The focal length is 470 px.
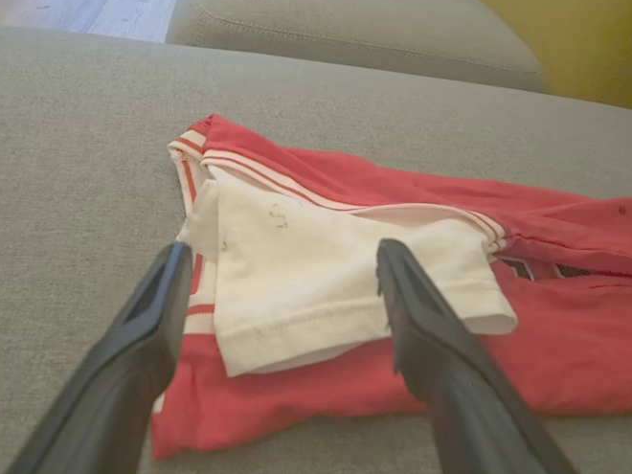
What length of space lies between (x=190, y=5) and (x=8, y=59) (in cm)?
34.1

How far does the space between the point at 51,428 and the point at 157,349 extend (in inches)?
0.82

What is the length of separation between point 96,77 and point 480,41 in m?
0.567

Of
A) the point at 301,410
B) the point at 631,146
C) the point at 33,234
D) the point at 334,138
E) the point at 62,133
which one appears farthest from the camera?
the point at 631,146

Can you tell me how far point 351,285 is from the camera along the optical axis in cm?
19.4

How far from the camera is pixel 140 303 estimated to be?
8.3cm

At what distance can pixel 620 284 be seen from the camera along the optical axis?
263 mm

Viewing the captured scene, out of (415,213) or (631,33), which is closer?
(415,213)

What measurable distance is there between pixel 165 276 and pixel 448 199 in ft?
0.754

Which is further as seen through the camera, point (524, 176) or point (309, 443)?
point (524, 176)

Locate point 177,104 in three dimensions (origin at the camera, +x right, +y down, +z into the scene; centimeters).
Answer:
(-9.7, -9.3, 31.9)

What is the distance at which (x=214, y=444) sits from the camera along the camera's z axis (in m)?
0.167

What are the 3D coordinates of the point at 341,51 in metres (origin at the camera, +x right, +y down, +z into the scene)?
(0.034, -0.246, 0.610)

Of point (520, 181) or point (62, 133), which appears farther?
point (520, 181)

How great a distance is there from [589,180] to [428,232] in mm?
216

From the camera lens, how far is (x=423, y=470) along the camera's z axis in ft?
0.621

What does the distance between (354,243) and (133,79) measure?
0.765 feet

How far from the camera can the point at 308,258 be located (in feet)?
0.683

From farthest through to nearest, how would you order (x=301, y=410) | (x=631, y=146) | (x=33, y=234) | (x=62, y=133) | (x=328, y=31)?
(x=328, y=31) > (x=631, y=146) > (x=62, y=133) > (x=33, y=234) > (x=301, y=410)

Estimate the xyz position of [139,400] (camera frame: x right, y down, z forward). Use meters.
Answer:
(-0.027, 0.026, 0.072)

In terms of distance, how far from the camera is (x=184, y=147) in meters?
0.257

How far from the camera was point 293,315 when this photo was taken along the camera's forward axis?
0.180m

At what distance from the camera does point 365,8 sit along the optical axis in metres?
0.647
